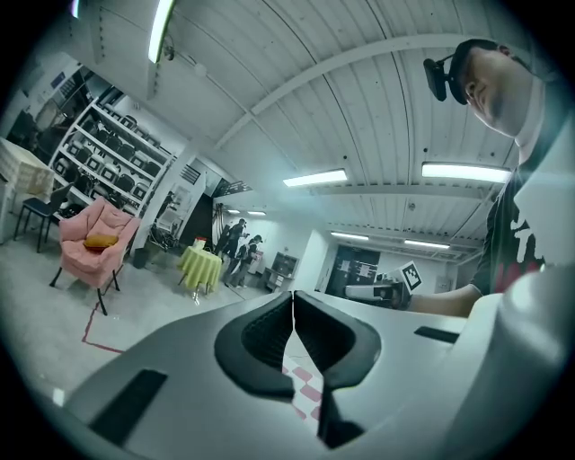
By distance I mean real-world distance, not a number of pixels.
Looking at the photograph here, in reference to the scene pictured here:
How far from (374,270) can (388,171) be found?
14.151ft

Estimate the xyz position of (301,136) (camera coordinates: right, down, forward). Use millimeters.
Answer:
(190, -1370, 1808)

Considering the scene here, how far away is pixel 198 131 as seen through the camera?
2195 millimetres

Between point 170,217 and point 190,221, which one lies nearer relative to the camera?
point 170,217

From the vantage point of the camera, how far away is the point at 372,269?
476.0cm

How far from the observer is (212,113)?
69.78 inches

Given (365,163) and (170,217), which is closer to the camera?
(365,163)

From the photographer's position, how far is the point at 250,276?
12.811 ft

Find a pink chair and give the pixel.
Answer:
(94, 242)

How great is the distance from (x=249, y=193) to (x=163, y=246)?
3401mm

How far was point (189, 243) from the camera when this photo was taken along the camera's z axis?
468.0 centimetres

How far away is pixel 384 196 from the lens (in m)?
2.05

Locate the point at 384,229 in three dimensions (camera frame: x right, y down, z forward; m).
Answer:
(2.774, 0.059, 3.493)

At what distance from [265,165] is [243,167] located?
0.76 m

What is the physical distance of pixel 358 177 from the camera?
215.8cm

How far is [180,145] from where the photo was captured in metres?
4.84

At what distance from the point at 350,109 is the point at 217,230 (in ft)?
19.34

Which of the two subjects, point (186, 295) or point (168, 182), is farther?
point (168, 182)
